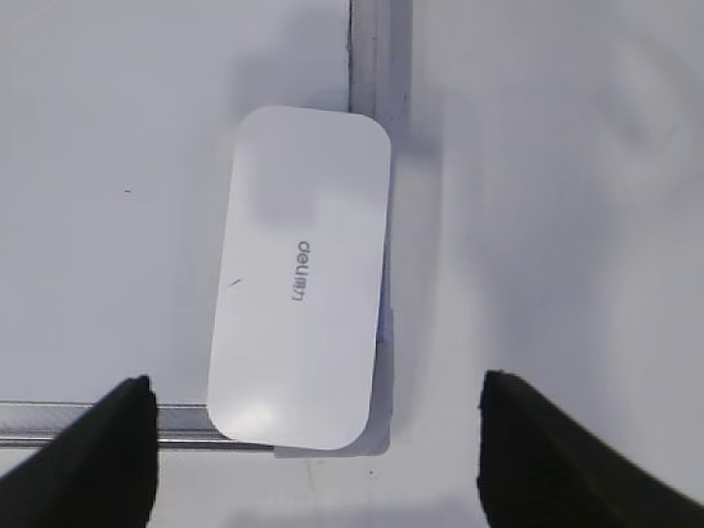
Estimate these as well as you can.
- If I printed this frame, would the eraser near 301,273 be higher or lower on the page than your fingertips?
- higher
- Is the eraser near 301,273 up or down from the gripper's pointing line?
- down
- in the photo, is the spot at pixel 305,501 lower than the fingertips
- yes
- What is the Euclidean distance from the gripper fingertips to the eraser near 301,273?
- ~12.1 centimeters
